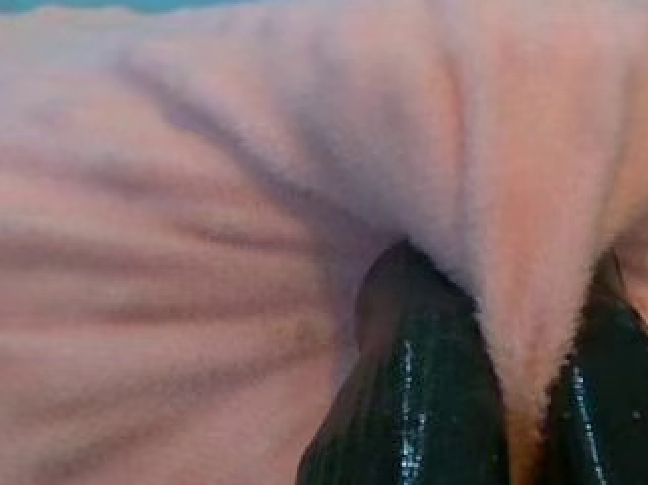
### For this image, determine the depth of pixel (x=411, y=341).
I'd estimate 67 mm.

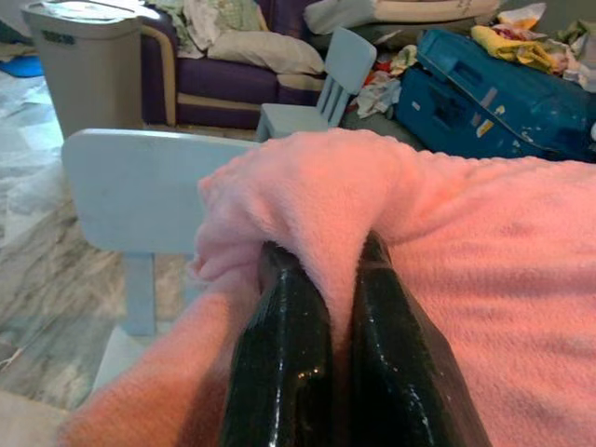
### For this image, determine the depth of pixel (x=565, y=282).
I'd estimate 90 mm.

